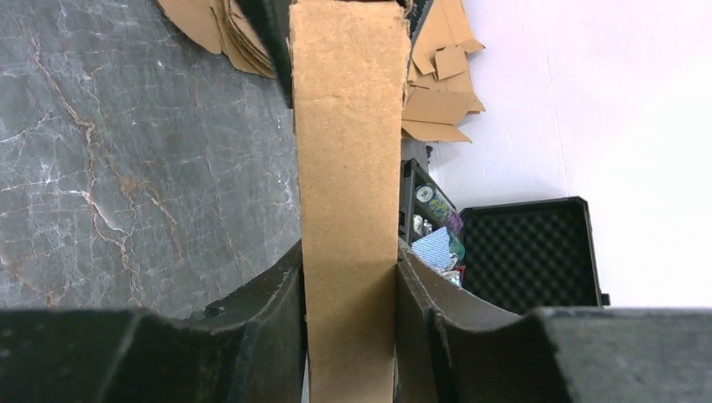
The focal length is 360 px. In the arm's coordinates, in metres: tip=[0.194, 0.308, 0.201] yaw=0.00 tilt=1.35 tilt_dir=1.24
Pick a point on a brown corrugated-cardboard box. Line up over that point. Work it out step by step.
Brown corrugated-cardboard box: at (349, 42)
Spot straight below the gripper: (126, 269)
Error right in the picture ≈ -0.058 m, ignoring height (the point only appears right of the landing spot because of the viewpoint)
Error up in the picture ≈ 0.040 m
Picture right, in the arm's axes = (cos(yaw), sin(yaw)) = (cos(0.00), sin(0.00)) = (1.000, 0.000)
Picture up, in the arm's axes = (-sin(yaw), cos(yaw)) = (0.000, 1.000)
Move = error right × picture right + error up × picture up = -0.058 × (1.000, 0.000) + 0.040 × (0.000, 1.000) = (-0.058, 0.040) m
Goal = tip + move = (0.194, 0.308) + (-0.058, 0.040) = (0.136, 0.348) m
Distance to move = √((-0.058)² + 0.040²) = 0.070 m
Already lined up (within 0.02 m)? 0.070 ≥ 0.02, so no
